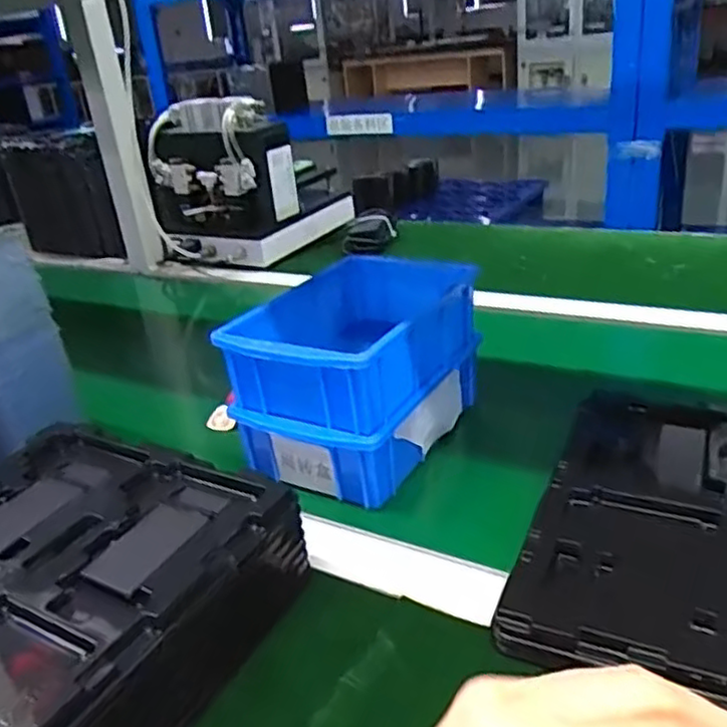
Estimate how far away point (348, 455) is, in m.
0.549
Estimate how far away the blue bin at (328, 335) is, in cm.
56.1
